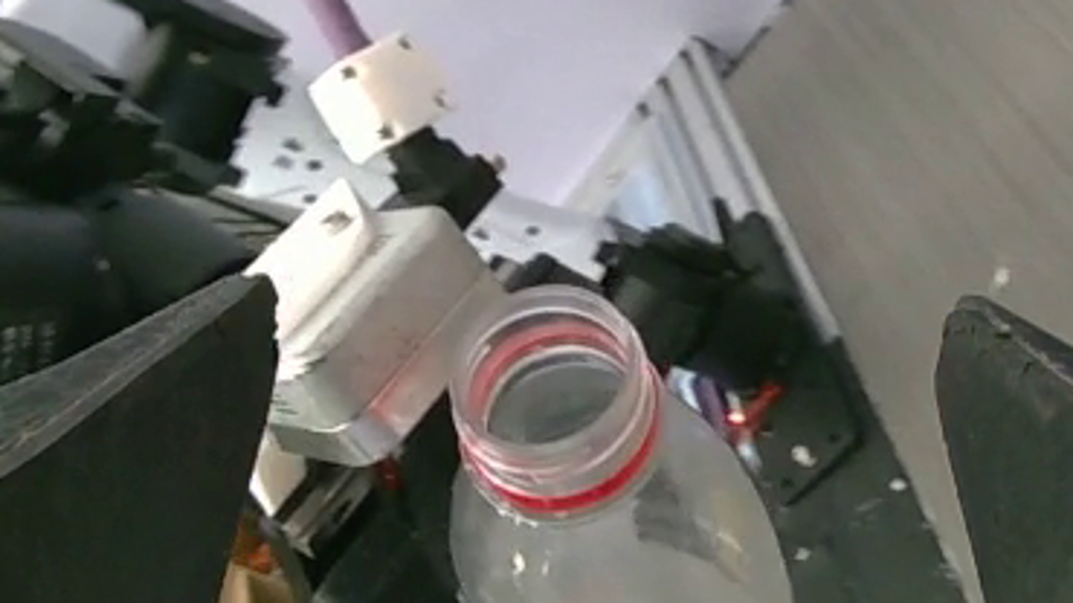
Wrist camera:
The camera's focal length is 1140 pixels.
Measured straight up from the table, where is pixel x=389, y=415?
Its height is 37.2 cm.
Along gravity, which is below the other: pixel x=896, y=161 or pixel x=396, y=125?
Pixel x=896, y=161 is lower.
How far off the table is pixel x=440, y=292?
It's 37.0 cm up.
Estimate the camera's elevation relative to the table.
The camera is at 44.5 cm.
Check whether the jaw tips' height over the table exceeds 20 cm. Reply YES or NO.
YES.
